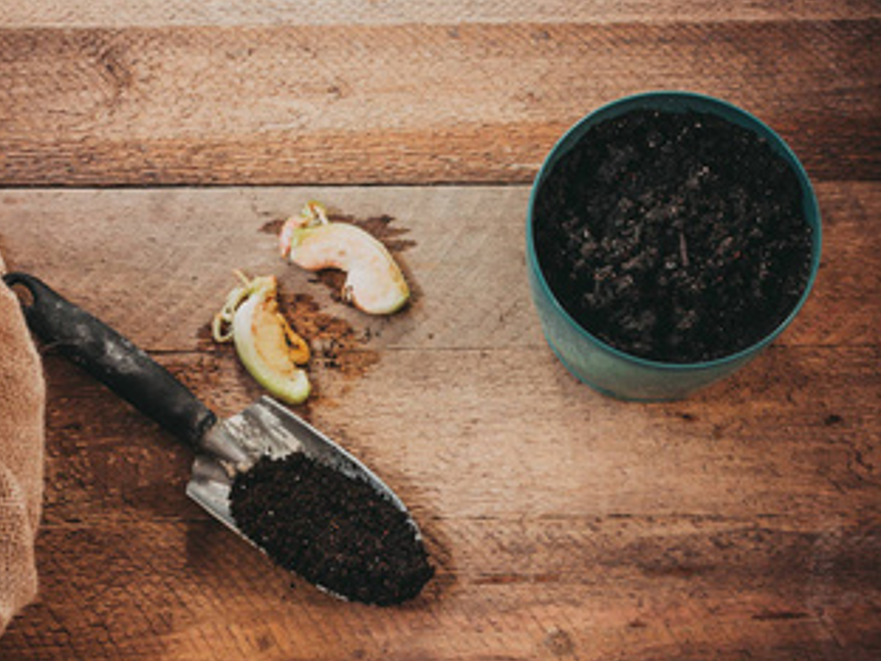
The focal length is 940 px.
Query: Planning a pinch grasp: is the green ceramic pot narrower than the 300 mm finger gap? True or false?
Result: True.
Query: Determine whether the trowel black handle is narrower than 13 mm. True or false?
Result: False.
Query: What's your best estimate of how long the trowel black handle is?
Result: It comes to about 132 mm.
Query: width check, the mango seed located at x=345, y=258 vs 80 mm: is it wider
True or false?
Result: False.
